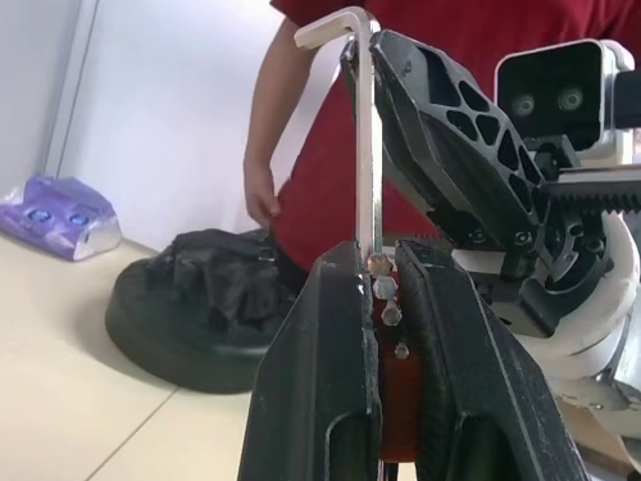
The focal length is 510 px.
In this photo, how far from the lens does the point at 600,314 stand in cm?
17.0

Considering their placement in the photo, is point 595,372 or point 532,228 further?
point 595,372

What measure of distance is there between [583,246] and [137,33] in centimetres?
92.7

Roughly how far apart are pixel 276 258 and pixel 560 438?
55.0 centimetres

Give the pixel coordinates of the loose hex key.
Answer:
(367,140)

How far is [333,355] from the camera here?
0.212 ft

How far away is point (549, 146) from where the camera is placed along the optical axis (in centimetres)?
16.5

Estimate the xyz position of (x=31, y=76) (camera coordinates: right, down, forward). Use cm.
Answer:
(-48.7, -27.7, 84.5)

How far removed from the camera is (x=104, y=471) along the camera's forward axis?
0.34 metres

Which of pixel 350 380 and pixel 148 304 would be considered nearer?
pixel 350 380

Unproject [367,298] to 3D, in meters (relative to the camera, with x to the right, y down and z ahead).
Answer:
(0.007, 0.008, 0.074)

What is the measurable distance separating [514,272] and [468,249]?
0.052ft

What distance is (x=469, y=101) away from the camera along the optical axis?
0.397 feet

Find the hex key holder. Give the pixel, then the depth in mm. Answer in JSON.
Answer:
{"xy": [398, 384], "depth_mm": 71}

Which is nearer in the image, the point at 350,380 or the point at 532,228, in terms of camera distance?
the point at 350,380

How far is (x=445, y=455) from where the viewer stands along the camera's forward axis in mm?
63

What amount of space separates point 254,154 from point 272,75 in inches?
5.03

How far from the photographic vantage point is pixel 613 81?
6.86 inches

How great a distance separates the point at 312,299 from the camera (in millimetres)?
74
